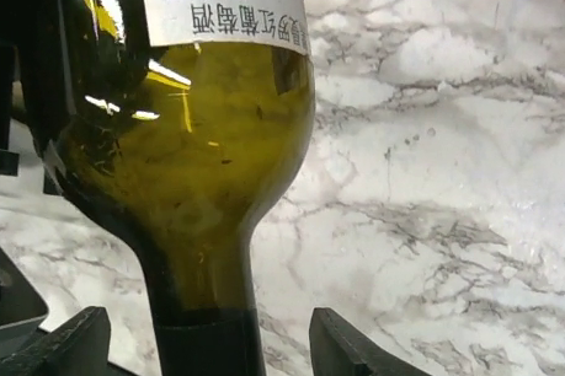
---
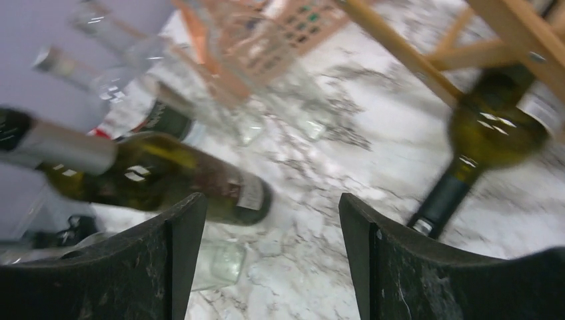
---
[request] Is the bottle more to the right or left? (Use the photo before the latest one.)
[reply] Left
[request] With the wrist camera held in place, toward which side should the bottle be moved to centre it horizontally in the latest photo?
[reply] Right
